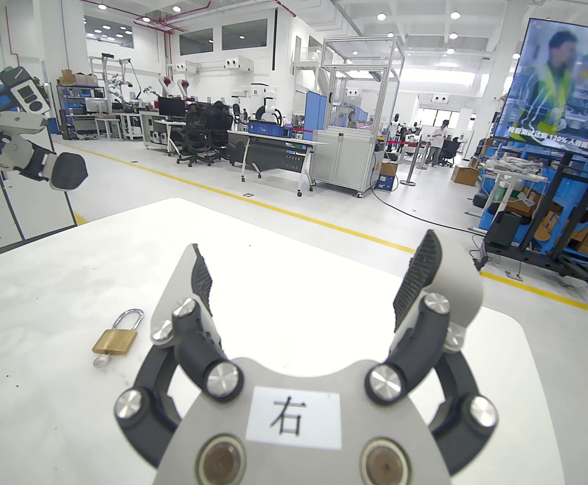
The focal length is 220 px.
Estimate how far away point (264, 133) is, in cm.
319.9
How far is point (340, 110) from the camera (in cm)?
334.4
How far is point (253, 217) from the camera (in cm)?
240.0
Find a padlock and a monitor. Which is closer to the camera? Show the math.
Padlock: at (115, 341), depth ~ 28.4 cm
Monitor: at (170, 106), depth ~ 451.9 cm
Depths: 28.4 < 451.9
Closer: padlock
